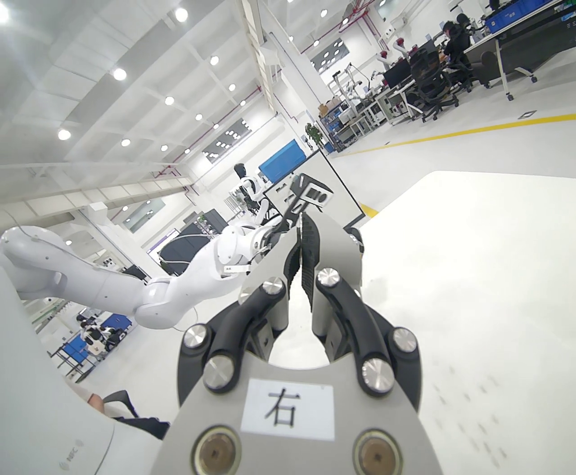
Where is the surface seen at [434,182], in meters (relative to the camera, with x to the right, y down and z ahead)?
(0.374, -0.113, 0.560)

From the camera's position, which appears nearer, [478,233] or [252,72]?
[478,233]

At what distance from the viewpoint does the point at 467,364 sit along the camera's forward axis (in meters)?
0.223

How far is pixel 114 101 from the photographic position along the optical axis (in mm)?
3409

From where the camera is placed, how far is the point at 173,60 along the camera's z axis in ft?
11.725

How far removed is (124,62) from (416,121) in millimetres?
5249

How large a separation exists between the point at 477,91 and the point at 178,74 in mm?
5312

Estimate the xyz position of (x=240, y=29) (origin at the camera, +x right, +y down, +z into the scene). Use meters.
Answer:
(-1.035, -3.865, 4.017)

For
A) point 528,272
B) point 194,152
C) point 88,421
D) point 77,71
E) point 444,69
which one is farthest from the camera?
point 194,152

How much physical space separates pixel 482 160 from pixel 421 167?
0.781 metres

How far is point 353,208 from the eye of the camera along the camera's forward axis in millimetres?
2513

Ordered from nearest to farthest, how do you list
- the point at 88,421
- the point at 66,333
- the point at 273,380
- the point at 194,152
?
the point at 273,380 < the point at 88,421 < the point at 66,333 < the point at 194,152

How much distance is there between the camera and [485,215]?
363 millimetres

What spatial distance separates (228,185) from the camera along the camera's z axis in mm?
6437

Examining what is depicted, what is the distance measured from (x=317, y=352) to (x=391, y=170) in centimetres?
332.8

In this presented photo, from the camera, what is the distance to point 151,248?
6164 mm

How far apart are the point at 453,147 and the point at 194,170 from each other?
6.389 meters

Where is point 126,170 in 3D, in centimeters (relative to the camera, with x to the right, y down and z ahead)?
(-419.5, -140.1, 518.3)

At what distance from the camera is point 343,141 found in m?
6.445

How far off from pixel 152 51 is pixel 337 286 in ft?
15.236

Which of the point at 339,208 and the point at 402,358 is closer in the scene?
the point at 402,358

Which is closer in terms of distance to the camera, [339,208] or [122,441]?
[122,441]

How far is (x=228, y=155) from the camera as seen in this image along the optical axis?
6.364m
